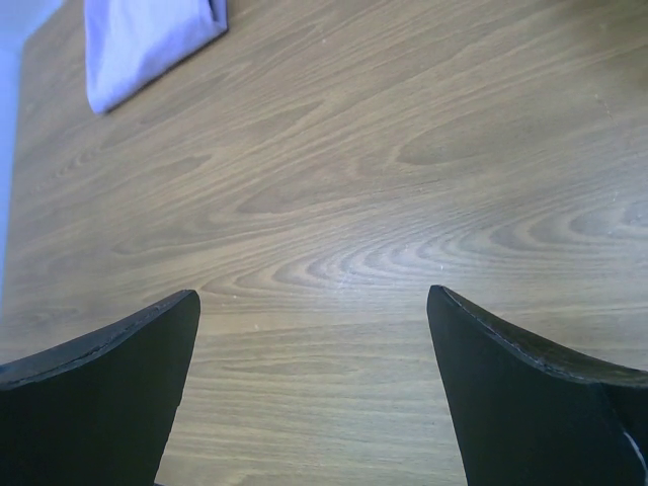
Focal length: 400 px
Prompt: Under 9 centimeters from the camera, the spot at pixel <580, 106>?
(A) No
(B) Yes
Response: A

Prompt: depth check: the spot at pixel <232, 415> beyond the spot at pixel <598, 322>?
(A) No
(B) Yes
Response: B

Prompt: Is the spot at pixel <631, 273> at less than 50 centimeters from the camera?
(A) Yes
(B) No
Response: A

